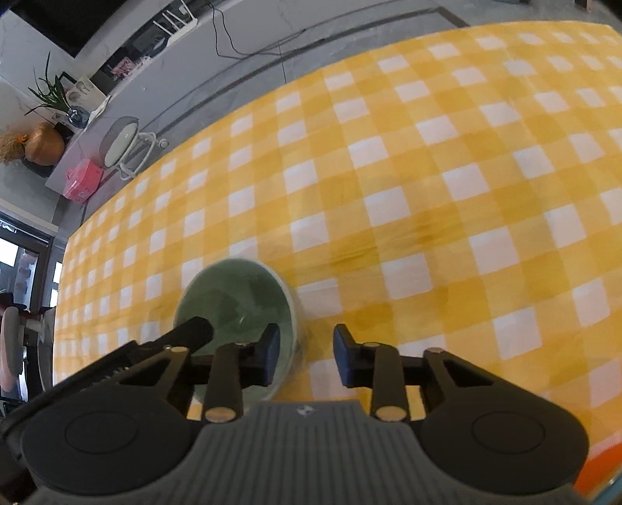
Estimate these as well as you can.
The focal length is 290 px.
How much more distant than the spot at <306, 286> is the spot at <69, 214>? About 1410 millimeters.
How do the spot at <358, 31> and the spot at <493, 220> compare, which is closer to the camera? The spot at <493, 220>.
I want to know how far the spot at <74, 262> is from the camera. About 418 millimeters.
